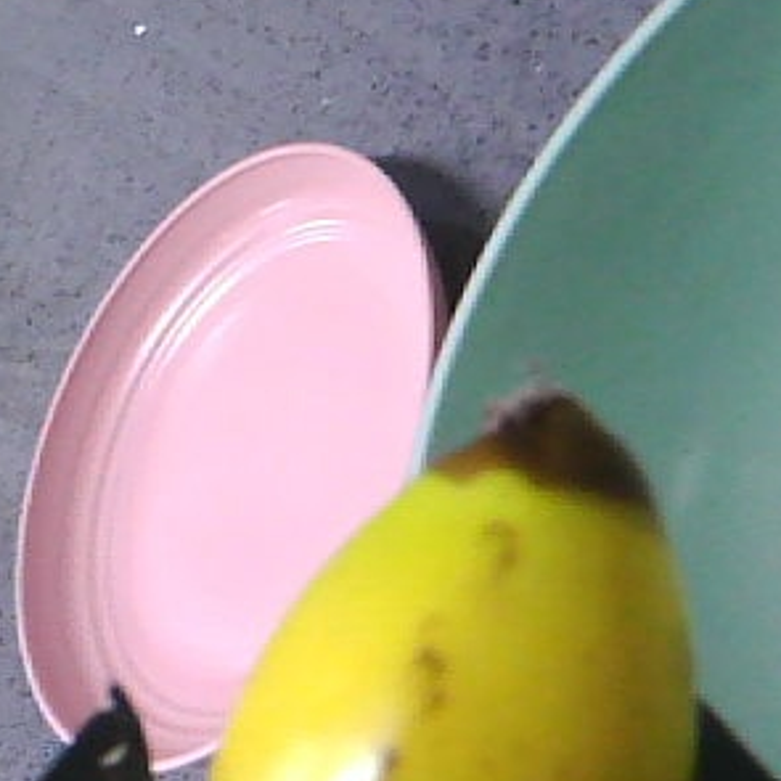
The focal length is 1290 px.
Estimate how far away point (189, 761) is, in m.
0.359
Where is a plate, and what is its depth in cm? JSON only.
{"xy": [239, 406], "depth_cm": 41.6}
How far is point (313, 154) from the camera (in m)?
0.398
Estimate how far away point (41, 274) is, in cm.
57.1
